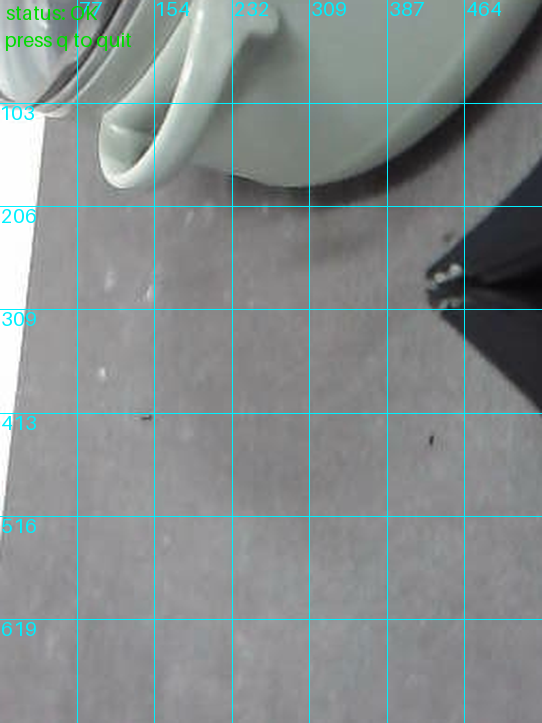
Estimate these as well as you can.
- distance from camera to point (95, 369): 60.1 cm.
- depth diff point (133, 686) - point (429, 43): 25.0 cm.
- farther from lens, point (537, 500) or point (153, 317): Point (153, 317).
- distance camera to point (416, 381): 31.6 cm.
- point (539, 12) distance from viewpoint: 27.7 cm.
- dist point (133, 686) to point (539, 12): 41.0 cm.
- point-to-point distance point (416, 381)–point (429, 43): 12.3 cm.
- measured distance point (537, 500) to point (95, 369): 39.5 cm.
